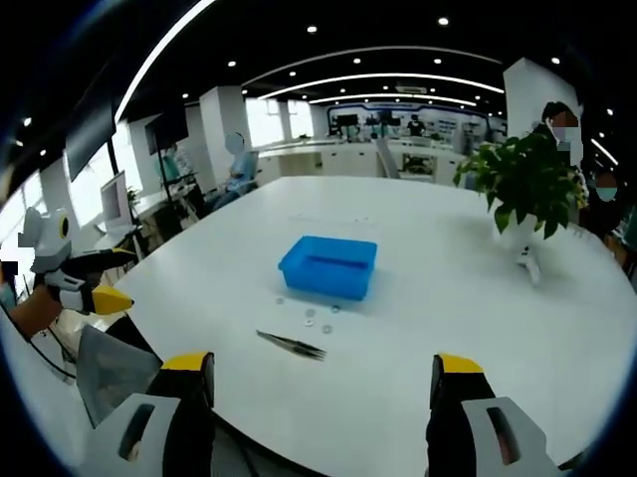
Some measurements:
Could you estimate how far the container @ column 328, row 264 is from the camera? Approximately 17.8 in.
I want to know how far the tweezers @ column 291, row 344 is from the camera. Approximately 11.7 in.
Which is further into the scene, pixel column 236, row 252 or pixel column 436, row 169? Pixel column 436, row 169.
What's the camera's distance to pixel column 281, row 114? Approximately 199.5 in.
What's the distance from my viewpoint to pixel column 269, row 237? Approximately 23.6 in.
Say the depth of pixel column 244, row 392. Approximately 9.1 in.
What distance separates pixel column 219, row 109 from the camera? Approximately 115.7 in.
Tell me the distance from the camera to pixel column 261, row 157. Approximately 122.2 in.
